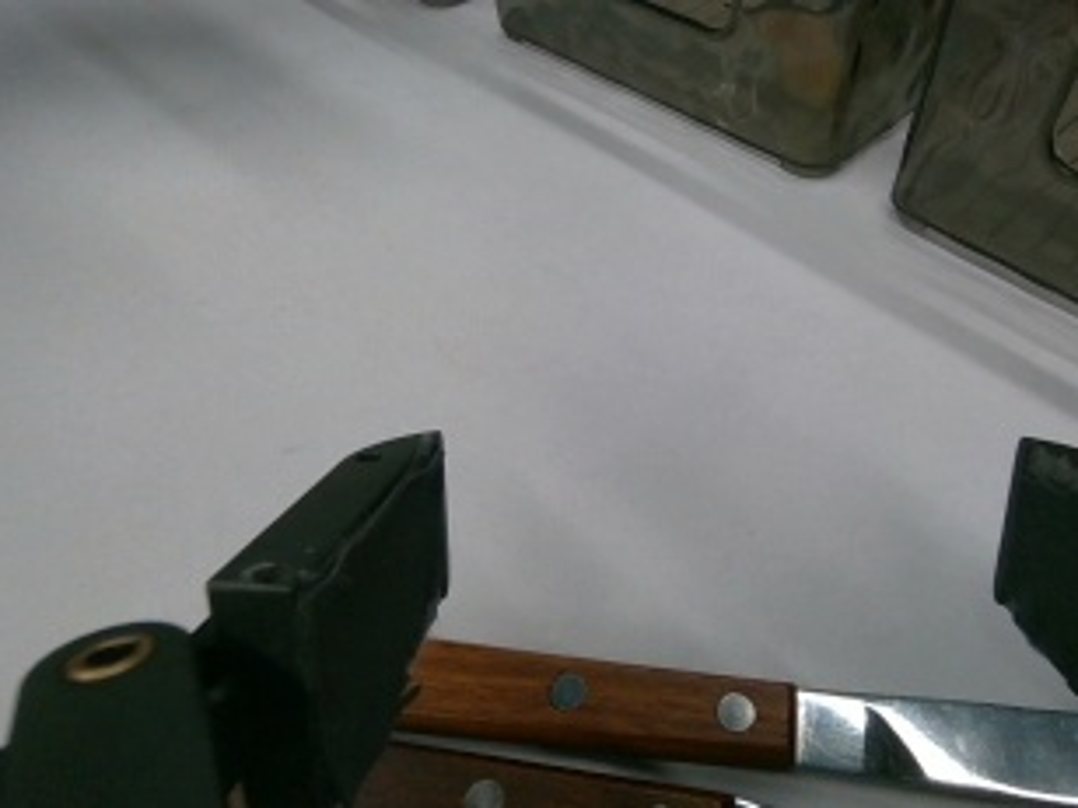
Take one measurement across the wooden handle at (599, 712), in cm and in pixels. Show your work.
Actual size ≈ 1.3 cm
Endpoints: (595, 748), (605, 662)
Size in the image = sqrt((605 - 595)^2 + (748 - 662)^2) = 87 px
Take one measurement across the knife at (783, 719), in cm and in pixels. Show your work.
Actual size ≈ 1.3 cm
Endpoints: (778, 769), (788, 685)
Size in the image = sqrt((788 - 778)^2 + (769 - 685)^2) = 85 px
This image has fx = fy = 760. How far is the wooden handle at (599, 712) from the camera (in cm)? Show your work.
Depth = focal length * actual size / size in the image = 760 * 1.3 / 87 = 11.4 cm
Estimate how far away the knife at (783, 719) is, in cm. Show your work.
Depth = focal length * actual size / size in the image = 760 * 1.3 / 85 = 11.6 cm
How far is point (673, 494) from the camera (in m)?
0.155
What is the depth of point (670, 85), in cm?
23.9
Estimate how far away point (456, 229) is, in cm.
21.2
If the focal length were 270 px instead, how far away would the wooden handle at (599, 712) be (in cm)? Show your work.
Depth = focal length * actual size / size in the image = 270 * 1.3 / 87 = 4.0 cm
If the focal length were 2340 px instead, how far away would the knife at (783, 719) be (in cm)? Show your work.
Depth = focal length * actual size / size in the image = 2340 * 1.3 / 85 = 35.8 cm
